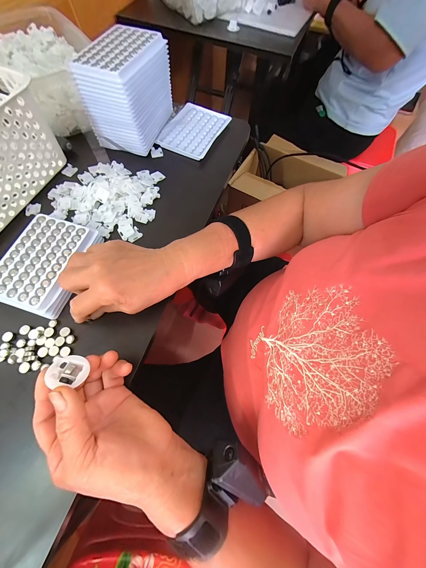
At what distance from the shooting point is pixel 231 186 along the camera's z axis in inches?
22.63

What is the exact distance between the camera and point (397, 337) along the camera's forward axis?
15.5cm

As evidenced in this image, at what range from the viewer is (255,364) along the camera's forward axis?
26.3 centimetres

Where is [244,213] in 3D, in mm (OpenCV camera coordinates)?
(44, -99, 300)

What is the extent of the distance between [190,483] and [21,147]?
17.72 inches

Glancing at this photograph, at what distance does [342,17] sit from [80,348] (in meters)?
0.893

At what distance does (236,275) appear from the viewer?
0.324 metres

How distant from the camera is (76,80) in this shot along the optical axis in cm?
30.8

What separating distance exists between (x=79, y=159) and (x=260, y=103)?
70.3 cm

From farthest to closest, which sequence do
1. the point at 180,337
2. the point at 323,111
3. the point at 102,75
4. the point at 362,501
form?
1. the point at 180,337
2. the point at 323,111
3. the point at 102,75
4. the point at 362,501

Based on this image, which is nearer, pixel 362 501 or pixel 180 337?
pixel 362 501

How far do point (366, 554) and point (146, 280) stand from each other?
0.825 feet

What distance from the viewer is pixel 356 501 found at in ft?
0.451

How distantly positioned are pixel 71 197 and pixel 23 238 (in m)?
0.095

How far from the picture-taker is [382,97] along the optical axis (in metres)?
0.630

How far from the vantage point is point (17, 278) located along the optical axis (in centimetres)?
26.6

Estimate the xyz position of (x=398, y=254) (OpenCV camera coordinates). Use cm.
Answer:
(14.3, -2.3, 16.4)

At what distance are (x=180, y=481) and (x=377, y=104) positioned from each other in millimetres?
992

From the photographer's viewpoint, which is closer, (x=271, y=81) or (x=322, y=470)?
(x=322, y=470)

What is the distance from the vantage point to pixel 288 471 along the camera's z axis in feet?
0.586

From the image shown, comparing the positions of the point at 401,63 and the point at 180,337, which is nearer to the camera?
the point at 401,63

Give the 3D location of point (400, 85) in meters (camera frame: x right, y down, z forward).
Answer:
(0.536, -0.567, 0.612)

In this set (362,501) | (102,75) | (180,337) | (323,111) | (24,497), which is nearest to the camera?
(362,501)
